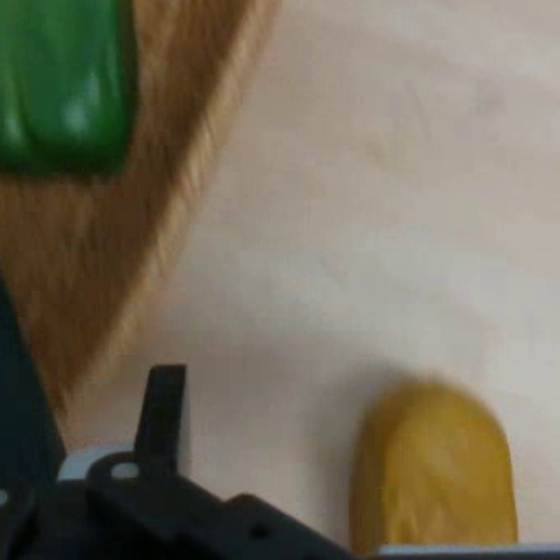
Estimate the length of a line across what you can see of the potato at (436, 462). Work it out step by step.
True span: about 5.9 cm
Edge pixels: (351, 470), (509, 457)
Apparent span = sqrt((509 - 351)^2 + (470 - 457)^2) = 159 px
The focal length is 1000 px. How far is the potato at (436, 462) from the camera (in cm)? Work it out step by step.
Depth = focal length * true span / apparent span = 1000 * 5.9 / 159 = 37.1 cm
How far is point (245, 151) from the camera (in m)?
0.422
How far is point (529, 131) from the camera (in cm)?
42.2
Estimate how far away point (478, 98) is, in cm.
42.6
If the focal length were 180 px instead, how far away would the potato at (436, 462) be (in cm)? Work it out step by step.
Depth = focal length * true span / apparent span = 180 * 5.9 / 159 = 6.7 cm
